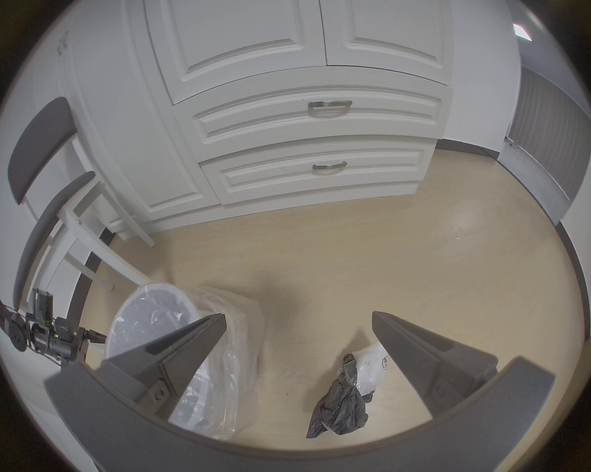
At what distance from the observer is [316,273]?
43.9 centimetres

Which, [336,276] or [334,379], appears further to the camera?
[336,276]

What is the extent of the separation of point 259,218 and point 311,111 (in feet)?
1.334

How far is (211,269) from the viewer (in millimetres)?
487

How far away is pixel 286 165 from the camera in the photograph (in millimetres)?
466

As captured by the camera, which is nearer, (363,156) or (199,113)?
(199,113)

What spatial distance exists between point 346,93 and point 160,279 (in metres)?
0.836

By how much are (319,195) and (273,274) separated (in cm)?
32.6

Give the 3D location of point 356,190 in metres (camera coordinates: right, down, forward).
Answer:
(0.227, -0.174, 0.565)

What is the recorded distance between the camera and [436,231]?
464 millimetres

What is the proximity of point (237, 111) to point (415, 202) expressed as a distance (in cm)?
70.9

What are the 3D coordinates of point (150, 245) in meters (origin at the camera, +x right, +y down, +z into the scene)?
(-0.676, 0.040, 0.584)

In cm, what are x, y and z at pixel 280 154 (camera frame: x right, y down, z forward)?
(-4.5, -24.0, 43.5)

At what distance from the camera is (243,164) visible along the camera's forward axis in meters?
0.450

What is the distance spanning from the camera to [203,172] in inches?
17.82

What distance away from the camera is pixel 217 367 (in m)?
0.132

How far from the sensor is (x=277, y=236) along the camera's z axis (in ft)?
1.772

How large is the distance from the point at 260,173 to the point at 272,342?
0.478 meters

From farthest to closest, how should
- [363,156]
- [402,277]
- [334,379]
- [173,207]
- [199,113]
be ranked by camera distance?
[173,207] → [363,156] → [402,277] → [199,113] → [334,379]

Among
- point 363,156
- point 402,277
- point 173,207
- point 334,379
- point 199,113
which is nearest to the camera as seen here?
point 334,379

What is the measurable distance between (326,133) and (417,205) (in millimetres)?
478

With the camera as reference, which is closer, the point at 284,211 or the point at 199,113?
the point at 199,113

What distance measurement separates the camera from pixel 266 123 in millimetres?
355
